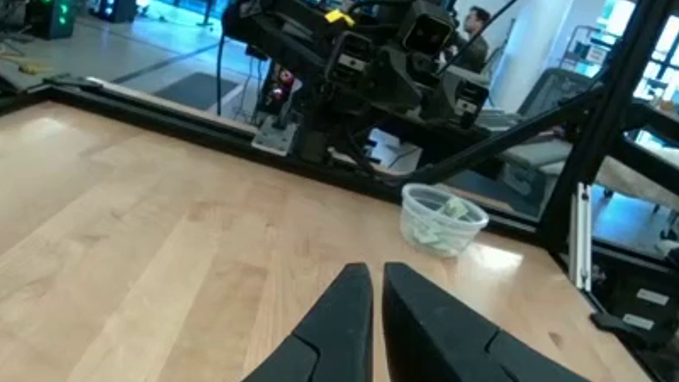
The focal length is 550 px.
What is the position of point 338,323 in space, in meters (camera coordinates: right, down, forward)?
(0.000, 0.019, 0.078)

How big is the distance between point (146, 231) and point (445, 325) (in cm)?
44.8

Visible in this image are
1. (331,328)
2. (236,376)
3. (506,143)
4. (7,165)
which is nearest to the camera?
(331,328)

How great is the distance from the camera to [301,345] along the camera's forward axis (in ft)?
0.234

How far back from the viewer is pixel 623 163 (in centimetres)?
76.6

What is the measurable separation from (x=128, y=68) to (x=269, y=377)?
183.96 inches

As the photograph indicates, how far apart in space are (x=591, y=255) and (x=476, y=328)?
2.605ft

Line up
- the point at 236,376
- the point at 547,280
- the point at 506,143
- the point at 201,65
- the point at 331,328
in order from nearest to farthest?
the point at 331,328 < the point at 236,376 < the point at 547,280 < the point at 506,143 < the point at 201,65

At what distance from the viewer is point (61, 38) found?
183.05 inches

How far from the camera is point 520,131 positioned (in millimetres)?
750

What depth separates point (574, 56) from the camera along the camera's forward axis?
4596 mm

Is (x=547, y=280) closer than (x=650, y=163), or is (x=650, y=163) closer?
(x=547, y=280)

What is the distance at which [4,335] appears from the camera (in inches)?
12.43

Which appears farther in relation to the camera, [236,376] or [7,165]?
[7,165]

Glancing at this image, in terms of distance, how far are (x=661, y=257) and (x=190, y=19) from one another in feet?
16.143

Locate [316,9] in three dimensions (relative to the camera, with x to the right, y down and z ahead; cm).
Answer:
(-3.2, -24.9, 75.1)

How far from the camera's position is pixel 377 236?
0.640 m

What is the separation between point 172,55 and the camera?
485.1cm

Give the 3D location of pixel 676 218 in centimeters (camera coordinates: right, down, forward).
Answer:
(52.4, 4.2, 86.8)

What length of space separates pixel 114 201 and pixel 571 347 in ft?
1.503

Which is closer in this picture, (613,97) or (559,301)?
(559,301)

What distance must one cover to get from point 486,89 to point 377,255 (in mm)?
222

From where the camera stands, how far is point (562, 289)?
0.665 metres
